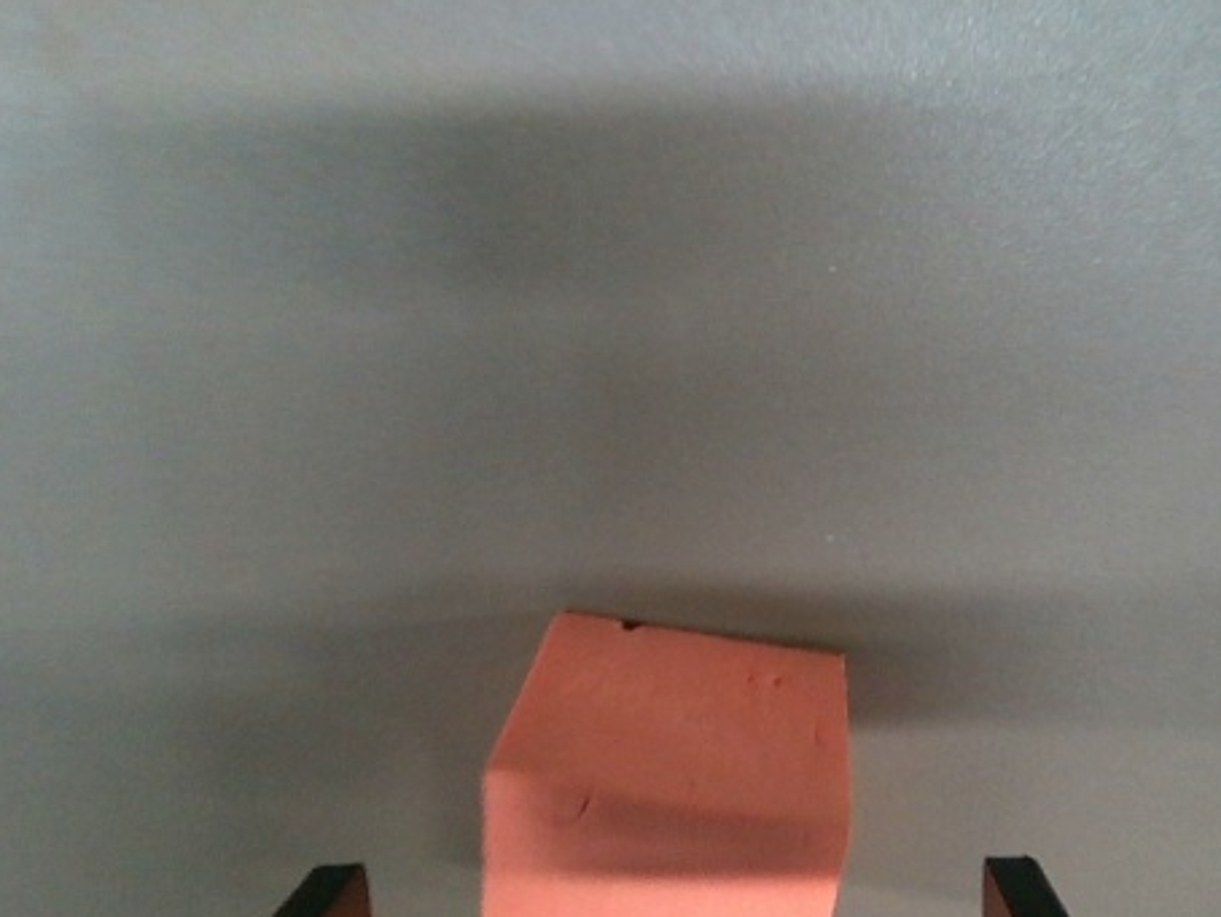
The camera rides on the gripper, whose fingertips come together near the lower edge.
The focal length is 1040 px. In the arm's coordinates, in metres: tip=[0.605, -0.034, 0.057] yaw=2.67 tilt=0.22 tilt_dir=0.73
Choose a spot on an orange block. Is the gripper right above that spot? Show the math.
Orange block: pixel (668, 883)
Going straight down, the gripper lands at: (688, 847)
Error right in the image ~ -0.003 m
Error up in the image ~ -0.007 m
Image right, in the arm's axes = (cos(yaw), sin(yaw)) = (cos(2.67), sin(2.67)) = (-0.891, 0.454)
Image up, in the arm's axes = (-sin(yaw), cos(yaw)) = (-0.454, -0.891)
Move = error right * image right + error up * image up = -0.003 * (-0.891, 0.454) + (-0.007) * (-0.454, -0.891) = (0.006, 0.005) m
Goal = tip + move = (0.605, -0.034) + (0.006, 0.005) = (0.611, -0.029) m
Distance to move = sqrt(0.006**2 + 0.005**2) = 0.008 m
Lined up (within 0.02 m)? 0.008 < 0.02, so yes
